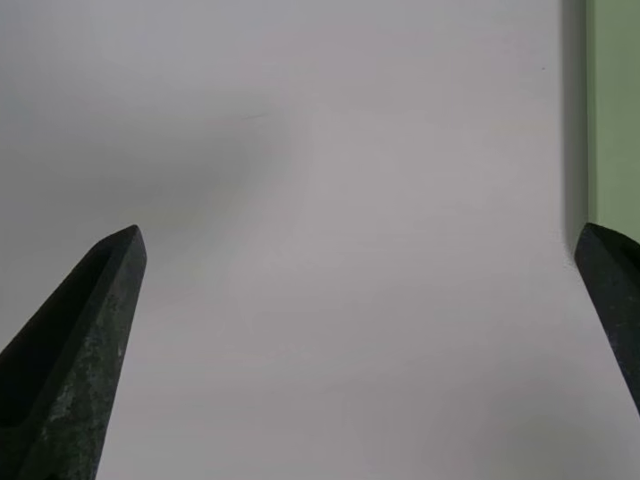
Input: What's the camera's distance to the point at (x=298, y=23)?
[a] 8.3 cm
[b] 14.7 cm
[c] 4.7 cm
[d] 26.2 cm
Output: d
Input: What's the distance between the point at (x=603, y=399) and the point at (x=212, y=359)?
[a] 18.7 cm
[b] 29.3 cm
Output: a
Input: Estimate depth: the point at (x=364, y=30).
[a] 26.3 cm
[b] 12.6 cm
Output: a
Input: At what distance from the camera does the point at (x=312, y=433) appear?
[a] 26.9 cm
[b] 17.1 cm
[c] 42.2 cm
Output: a
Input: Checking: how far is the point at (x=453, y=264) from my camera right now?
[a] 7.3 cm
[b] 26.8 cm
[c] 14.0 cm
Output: b
